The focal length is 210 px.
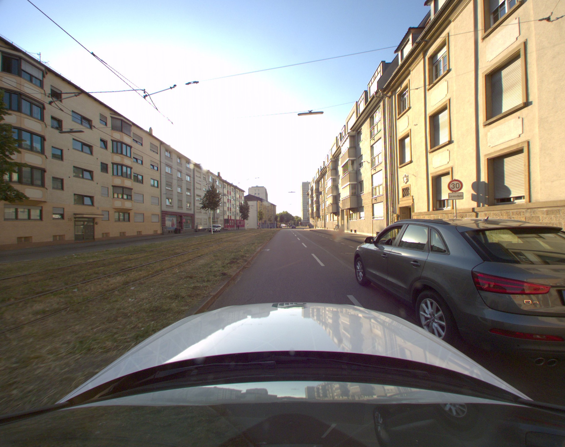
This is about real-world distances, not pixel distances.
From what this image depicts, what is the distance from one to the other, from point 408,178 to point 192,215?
43.3m

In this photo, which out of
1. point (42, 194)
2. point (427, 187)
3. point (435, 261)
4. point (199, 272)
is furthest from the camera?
point (42, 194)

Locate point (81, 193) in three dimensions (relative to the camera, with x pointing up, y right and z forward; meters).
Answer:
(2.93, -21.28, 21.93)

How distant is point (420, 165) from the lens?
1281 cm

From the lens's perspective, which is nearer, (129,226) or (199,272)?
(199,272)

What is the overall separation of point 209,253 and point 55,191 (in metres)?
19.9

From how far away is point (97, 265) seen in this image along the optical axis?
826 centimetres

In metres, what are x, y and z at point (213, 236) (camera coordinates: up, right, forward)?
(-1.84, -9.42, 27.16)

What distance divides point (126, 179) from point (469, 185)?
3376 cm

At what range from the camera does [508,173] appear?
8075 mm

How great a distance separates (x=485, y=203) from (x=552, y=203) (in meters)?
2.32

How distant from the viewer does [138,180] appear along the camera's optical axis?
32037mm

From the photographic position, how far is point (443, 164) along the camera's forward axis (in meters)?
11.1

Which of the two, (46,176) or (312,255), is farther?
(46,176)

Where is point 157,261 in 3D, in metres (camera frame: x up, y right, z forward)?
(-1.58, -5.28, 8.63)

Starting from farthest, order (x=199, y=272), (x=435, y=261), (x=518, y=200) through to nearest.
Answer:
(x=518, y=200)
(x=199, y=272)
(x=435, y=261)

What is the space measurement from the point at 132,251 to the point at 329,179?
29.2m

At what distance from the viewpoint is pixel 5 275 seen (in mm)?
6825

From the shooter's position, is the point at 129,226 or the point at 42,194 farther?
the point at 129,226

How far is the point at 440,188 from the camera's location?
38.0ft

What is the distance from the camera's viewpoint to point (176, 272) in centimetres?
657

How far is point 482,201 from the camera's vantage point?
897 cm

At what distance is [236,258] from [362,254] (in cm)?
530
